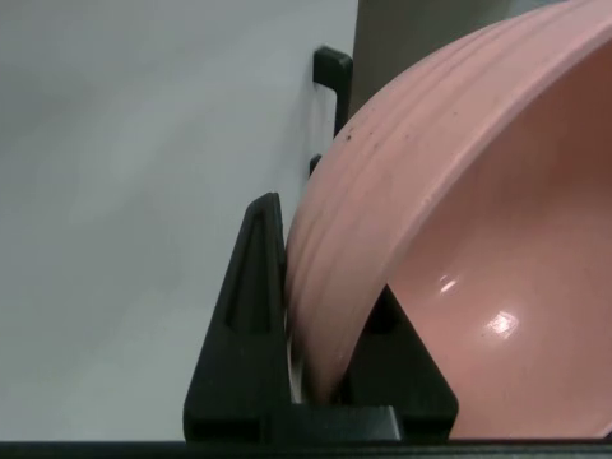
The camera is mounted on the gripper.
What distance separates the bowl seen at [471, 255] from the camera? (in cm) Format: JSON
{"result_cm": 15.5}
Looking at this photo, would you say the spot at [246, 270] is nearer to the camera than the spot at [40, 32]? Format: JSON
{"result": true}
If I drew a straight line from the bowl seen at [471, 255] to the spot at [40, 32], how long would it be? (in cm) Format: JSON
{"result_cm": 15.6}
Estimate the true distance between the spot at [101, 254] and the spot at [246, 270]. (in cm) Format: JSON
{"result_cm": 11.3}
